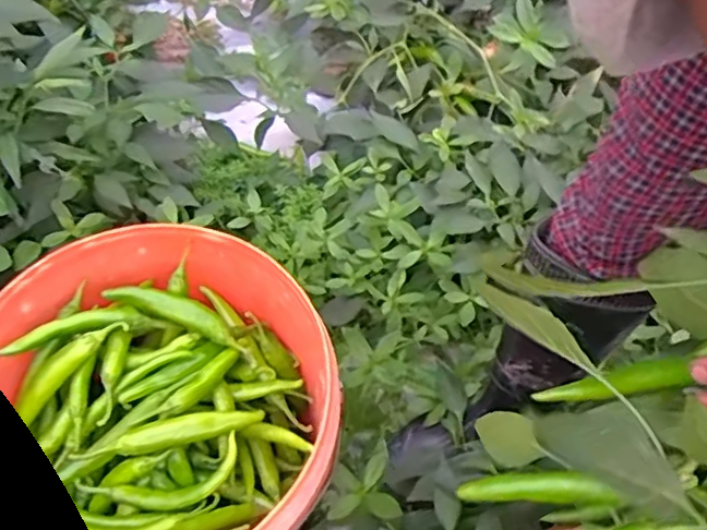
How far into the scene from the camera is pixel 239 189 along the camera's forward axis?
42.83 inches

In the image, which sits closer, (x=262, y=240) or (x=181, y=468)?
(x=181, y=468)

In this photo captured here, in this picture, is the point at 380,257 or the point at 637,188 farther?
the point at 380,257

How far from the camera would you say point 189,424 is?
58.5 centimetres

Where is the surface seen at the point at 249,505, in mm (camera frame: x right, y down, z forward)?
(-89, 206, 584)

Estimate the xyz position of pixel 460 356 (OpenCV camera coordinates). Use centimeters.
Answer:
(15.4, 13.1, 97.9)

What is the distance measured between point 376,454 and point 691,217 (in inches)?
12.92

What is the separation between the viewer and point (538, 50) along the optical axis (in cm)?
97.5

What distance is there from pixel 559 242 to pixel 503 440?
0.612 feet

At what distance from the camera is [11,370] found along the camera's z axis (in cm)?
59.5

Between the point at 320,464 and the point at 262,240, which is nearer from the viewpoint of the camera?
the point at 320,464

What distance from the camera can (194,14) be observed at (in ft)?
4.413

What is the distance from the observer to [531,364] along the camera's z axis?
28.41 inches

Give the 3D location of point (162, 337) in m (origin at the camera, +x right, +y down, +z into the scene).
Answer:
(-0.183, 0.069, 0.650)

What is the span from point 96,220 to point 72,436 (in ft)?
1.181

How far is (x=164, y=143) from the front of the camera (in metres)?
0.966

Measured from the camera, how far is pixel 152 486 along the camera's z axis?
59.0cm

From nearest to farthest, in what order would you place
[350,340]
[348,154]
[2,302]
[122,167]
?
[2,302]
[350,340]
[122,167]
[348,154]

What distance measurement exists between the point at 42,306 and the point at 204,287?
14.8 centimetres

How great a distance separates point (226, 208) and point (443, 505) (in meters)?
0.578

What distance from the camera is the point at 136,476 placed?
0.578m

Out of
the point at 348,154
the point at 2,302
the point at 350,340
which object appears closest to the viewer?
the point at 2,302

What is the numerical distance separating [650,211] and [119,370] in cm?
45.7
